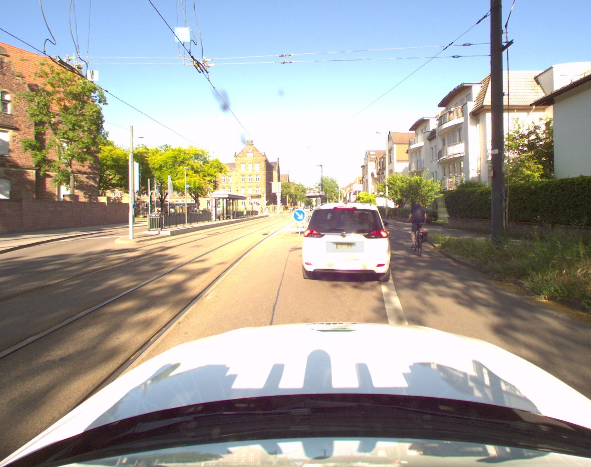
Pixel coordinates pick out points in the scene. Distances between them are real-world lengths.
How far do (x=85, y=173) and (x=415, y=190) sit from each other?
38.3m

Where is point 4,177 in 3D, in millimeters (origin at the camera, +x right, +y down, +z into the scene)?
(-28622, -5736, 33673)

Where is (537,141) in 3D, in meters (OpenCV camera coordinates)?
(15.14, -5.65, 17.40)

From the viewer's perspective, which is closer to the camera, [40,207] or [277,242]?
[277,242]

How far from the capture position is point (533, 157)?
631 inches

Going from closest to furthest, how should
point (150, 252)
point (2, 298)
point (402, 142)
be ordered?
point (2, 298)
point (150, 252)
point (402, 142)

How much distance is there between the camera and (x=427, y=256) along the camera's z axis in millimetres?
9326

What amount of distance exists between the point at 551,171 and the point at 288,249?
14834 mm

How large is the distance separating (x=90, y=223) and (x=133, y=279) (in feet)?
85.5

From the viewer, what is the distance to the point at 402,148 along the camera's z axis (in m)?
47.1

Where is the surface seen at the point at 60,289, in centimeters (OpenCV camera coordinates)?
(-466, 106, 690)

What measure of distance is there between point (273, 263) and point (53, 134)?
40.4m

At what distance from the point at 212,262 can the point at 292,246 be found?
3.79 meters

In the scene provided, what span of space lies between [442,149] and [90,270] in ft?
88.0

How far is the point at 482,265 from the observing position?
6944 millimetres

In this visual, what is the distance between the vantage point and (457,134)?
2467cm

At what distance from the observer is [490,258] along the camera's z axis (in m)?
7.38

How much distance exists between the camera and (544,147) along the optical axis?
15.7 meters

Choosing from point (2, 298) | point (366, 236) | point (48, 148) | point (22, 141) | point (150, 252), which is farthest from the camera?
point (48, 148)

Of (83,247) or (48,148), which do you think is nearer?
(83,247)

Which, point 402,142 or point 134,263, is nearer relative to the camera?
point 134,263

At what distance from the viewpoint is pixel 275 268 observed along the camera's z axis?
7886 millimetres

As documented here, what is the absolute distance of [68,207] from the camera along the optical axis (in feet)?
86.7
